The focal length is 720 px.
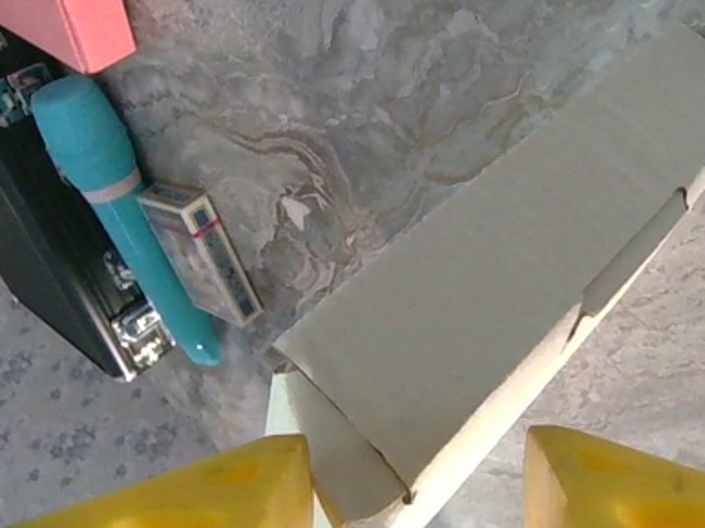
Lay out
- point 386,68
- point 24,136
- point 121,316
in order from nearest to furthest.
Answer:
1. point 386,68
2. point 24,136
3. point 121,316

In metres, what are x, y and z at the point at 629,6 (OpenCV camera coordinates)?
(0.069, -0.065, 0.169)

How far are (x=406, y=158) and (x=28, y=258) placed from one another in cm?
37.7

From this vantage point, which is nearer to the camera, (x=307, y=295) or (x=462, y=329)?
(x=462, y=329)

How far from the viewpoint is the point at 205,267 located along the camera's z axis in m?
0.44

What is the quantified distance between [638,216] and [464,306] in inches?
1.58

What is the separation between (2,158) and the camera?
455 millimetres

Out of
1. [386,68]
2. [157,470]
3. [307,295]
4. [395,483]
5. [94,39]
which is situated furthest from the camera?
[157,470]

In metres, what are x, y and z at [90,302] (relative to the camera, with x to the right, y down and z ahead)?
(-0.188, 0.026, 0.534)

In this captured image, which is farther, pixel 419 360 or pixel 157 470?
pixel 157 470

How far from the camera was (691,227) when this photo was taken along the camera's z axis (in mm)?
196

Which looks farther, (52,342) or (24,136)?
(52,342)

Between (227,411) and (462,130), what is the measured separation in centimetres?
49.9

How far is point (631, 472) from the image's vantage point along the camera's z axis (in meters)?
0.08

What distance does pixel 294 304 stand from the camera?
0.42 meters

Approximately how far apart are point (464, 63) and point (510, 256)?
120mm

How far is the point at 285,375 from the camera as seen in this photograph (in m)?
0.10

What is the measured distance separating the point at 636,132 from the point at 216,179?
0.29m

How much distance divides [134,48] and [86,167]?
0.09m

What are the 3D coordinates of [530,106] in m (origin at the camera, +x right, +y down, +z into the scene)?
(0.054, -0.048, 0.211)

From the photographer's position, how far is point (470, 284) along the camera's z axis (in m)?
0.11

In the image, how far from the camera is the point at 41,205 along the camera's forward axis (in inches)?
18.96

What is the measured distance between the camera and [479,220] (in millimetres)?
122
